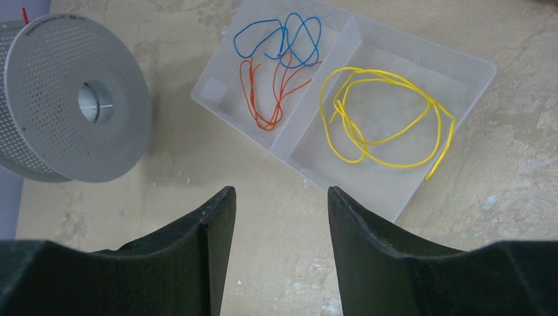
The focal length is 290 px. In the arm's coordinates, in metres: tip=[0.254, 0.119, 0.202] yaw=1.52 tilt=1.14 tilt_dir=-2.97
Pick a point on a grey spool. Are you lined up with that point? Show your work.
Grey spool: pixel (76, 101)
Going straight down, the gripper lands at: (357, 206)
Offset right in the picture ≈ -0.282 m
Offset up in the picture ≈ 0.118 m
Picture right, in the arm's axes = (cos(yaw), sin(yaw)) = (cos(1.52), sin(1.52)) = (0.051, 0.999)
Picture up, in the arm's axes = (-sin(yaw), cos(yaw)) = (-0.999, 0.051)
Move = offset right * picture right + offset up * picture up = -0.282 * (0.051, 0.999) + 0.118 * (-0.999, 0.051) = (-0.132, -0.276) m
Target = tip + move = (0.254, 0.119) + (-0.132, -0.276) = (0.122, -0.157) m
Length of the move = sqrt((-0.132)^2 + (-0.276)^2) = 0.306 m
Lined up (within 0.02 m)? 0.306 >= 0.02, so no
